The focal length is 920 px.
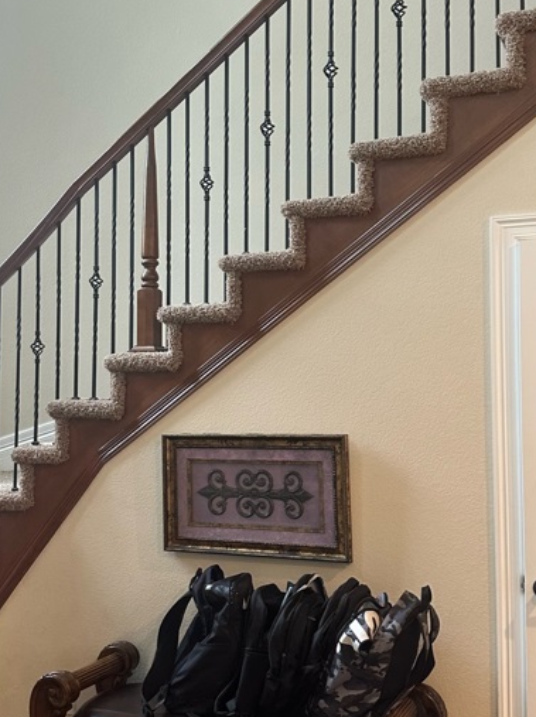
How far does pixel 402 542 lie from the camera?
3.10 meters

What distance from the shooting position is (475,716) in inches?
118

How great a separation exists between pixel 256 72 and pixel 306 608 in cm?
279

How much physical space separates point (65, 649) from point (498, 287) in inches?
80.9

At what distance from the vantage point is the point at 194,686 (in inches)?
113

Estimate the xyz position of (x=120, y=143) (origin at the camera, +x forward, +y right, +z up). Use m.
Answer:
(3.44, -0.56, 0.81)

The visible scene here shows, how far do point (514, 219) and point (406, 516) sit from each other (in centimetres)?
103

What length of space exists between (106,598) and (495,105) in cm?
223

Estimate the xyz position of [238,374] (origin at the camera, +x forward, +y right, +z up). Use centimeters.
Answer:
(332, -11, -5)

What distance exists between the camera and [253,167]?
4533 mm

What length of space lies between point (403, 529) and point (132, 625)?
42.8 inches

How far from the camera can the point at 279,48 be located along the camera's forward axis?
4.65 metres

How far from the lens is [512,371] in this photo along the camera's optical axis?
298 cm

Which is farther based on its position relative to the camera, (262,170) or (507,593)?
(262,170)

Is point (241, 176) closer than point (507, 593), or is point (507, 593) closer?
point (507, 593)

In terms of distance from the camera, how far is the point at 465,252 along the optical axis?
10.0ft

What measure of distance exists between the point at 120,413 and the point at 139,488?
0.94 ft

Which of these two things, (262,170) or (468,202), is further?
(262,170)

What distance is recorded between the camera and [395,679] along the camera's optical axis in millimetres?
2681

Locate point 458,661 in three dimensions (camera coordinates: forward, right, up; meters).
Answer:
(3.02, 0.60, -0.96)

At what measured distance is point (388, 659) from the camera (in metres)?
2.64
